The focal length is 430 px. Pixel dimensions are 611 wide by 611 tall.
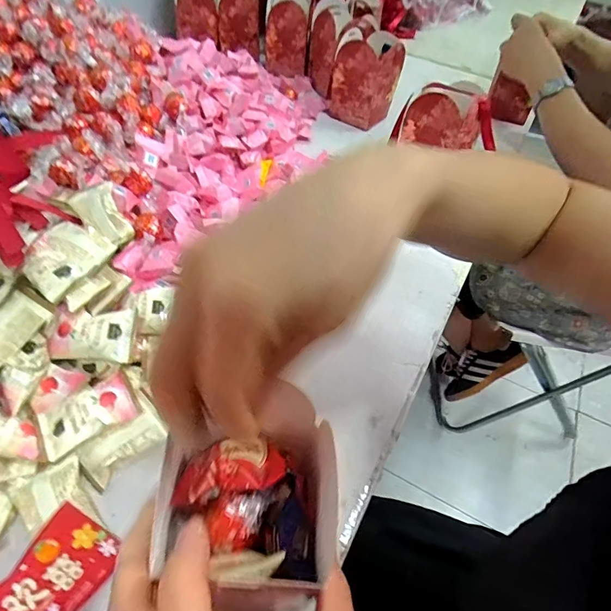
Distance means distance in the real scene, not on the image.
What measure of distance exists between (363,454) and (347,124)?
0.568 m

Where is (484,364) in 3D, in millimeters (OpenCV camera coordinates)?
(452, 149, 1094)

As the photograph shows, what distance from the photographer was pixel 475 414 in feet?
3.986

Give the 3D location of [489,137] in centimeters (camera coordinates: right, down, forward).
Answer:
(24.2, -22.1, 57.2)

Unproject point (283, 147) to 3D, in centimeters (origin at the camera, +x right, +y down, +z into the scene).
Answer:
(-2.9, -20.5, 56.5)

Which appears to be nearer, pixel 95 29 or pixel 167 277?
pixel 167 277

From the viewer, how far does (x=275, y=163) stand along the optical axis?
1.829 ft

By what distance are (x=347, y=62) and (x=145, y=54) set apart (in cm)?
29.0

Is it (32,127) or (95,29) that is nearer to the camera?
(32,127)

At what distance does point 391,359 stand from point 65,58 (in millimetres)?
538

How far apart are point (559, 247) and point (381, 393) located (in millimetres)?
181

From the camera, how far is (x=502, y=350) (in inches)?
42.47

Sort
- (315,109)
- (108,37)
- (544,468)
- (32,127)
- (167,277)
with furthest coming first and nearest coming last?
(544,468)
(315,109)
(108,37)
(32,127)
(167,277)

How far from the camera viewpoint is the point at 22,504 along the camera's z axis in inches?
11.22

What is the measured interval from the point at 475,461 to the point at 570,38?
3.105 feet

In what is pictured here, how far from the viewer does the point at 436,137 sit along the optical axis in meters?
0.559

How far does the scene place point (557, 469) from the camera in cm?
112.3

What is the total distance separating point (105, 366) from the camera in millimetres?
333

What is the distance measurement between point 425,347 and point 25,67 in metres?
0.594

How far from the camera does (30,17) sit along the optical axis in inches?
21.62

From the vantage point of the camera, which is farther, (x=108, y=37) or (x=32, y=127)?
(x=108, y=37)

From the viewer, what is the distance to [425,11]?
110.0 centimetres

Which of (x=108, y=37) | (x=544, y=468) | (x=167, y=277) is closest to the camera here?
(x=167, y=277)
